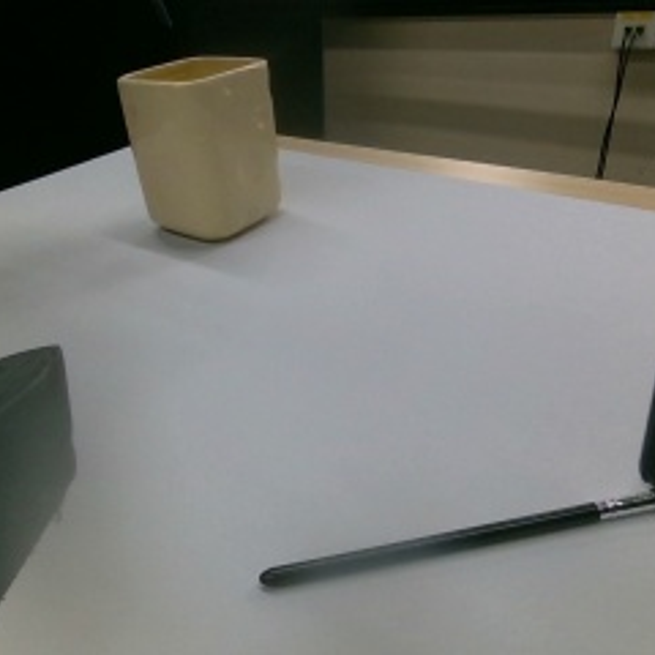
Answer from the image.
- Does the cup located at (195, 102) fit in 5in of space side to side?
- Yes
